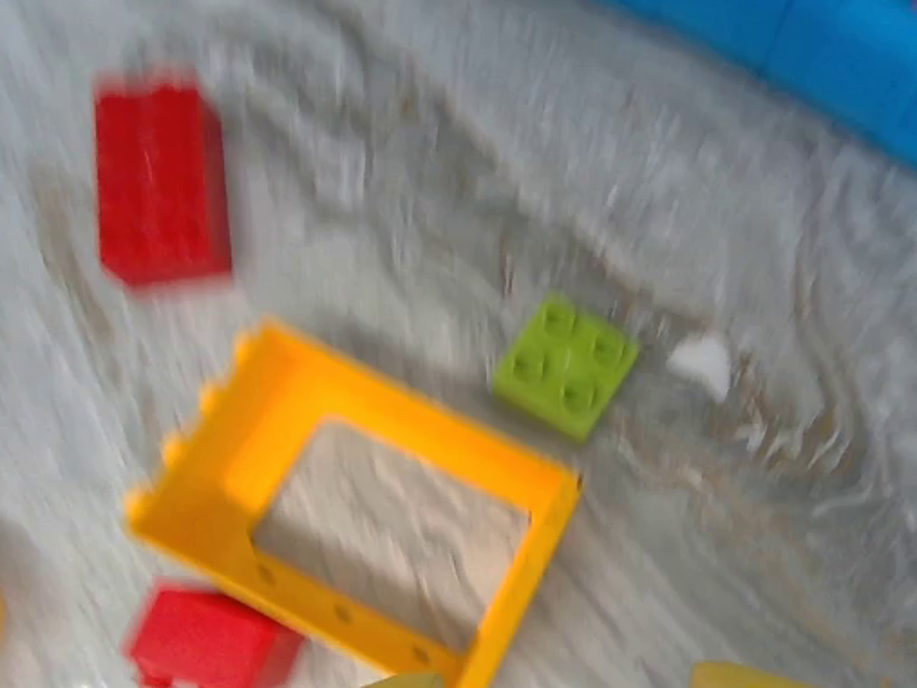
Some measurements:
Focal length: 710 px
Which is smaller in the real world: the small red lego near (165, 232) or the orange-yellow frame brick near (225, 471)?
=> The small red lego
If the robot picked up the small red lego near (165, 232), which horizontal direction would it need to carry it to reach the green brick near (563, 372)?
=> Right
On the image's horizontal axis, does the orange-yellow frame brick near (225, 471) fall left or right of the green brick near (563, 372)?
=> Left
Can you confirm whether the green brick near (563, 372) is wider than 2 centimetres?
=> Yes
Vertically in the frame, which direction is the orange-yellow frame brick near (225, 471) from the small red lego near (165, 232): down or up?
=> Down
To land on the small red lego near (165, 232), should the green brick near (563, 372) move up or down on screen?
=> Up
